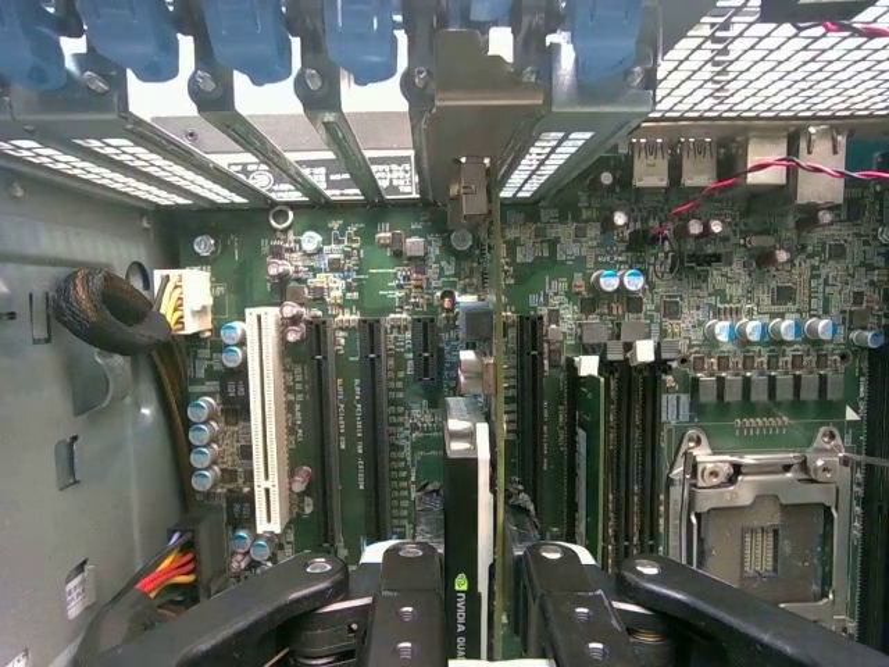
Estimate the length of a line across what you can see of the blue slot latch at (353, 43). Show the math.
True size ≈ 1.2 cm
Edges: (325, 43), (396, 43)
Apparent size = 396 - 325 = 71 px
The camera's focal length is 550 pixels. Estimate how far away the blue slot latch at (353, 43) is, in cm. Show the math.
Distance from the camera = focal length * true size / apparent size = 550 * 1.2 / 71 = 9.3 cm
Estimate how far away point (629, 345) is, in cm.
20.6
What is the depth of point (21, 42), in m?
0.091
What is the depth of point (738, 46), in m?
0.122
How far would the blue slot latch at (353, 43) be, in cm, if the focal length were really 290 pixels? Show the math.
Distance from the camera = focal length * true size / apparent size = 290 * 1.2 / 71 = 4.9 cm
